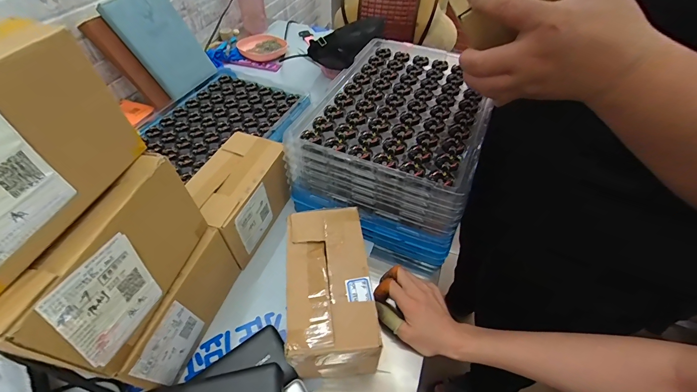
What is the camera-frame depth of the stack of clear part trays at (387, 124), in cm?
56.1
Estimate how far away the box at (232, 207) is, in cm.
49.8
